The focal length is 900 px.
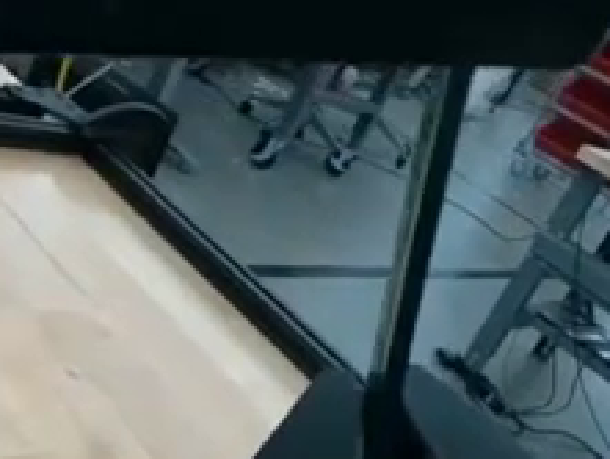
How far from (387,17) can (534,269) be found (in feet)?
9.44

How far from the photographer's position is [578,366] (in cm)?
316.3

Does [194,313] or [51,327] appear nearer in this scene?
[51,327]

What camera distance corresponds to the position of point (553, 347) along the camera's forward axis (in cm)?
317.5

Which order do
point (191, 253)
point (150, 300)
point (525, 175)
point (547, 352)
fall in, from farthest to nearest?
point (525, 175)
point (547, 352)
point (191, 253)
point (150, 300)

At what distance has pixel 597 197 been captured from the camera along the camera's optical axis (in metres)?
2.92

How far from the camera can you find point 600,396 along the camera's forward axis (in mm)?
3086

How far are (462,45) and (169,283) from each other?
540 mm

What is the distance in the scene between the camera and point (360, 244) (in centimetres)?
354.5

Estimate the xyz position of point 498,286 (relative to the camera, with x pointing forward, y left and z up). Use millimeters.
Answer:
(3726, -795, -236)

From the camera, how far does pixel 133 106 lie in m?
0.74

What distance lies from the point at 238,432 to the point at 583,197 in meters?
2.46

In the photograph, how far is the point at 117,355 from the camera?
1.601 feet

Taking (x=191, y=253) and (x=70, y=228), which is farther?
(x=191, y=253)

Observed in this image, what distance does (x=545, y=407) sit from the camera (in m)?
2.89

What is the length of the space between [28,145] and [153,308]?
20.9 centimetres

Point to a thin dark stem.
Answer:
(423, 203)

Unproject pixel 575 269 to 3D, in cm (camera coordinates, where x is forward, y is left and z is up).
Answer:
(275.4, -82.2, -12.3)
